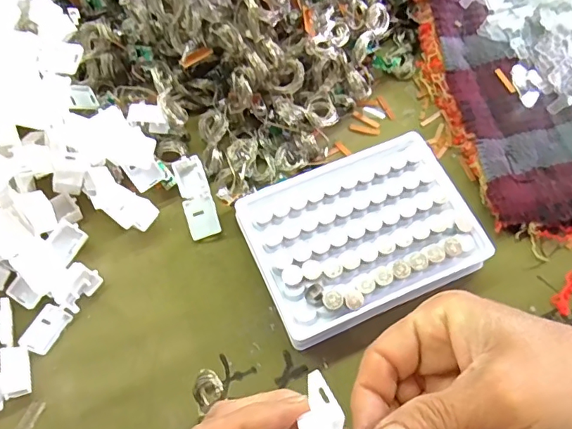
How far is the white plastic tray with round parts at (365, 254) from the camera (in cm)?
30.6
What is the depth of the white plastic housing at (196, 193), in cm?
32.9
